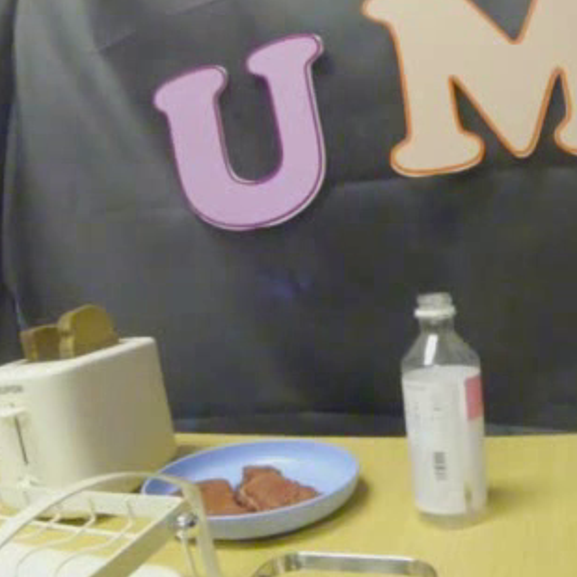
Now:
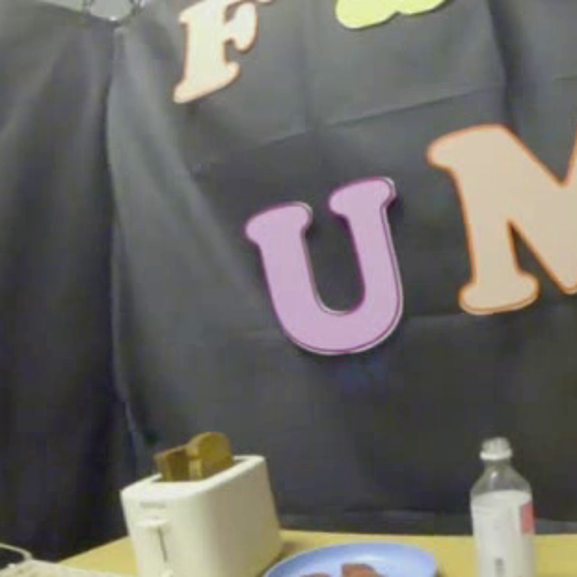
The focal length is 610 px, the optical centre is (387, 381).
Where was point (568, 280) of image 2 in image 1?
[518, 142]
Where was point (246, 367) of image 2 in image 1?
[146, 248]
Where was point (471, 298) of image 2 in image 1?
[405, 159]
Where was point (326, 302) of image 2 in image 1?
[238, 170]
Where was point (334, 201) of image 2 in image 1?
[252, 62]
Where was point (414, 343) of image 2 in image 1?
[337, 214]
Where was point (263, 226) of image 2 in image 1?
[173, 92]
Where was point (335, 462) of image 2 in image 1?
[244, 355]
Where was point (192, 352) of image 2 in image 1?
[85, 239]
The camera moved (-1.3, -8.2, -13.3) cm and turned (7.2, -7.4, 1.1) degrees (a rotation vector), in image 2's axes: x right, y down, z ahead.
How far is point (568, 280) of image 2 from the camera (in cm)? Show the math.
In image 1: (518, 142)
Lens distortion: too large to triangulate
Estimated depth ≈ 82.4 cm
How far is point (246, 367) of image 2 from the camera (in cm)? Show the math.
In image 1: (146, 248)
Lens distortion: too large to triangulate
Estimated depth ≈ 109.0 cm
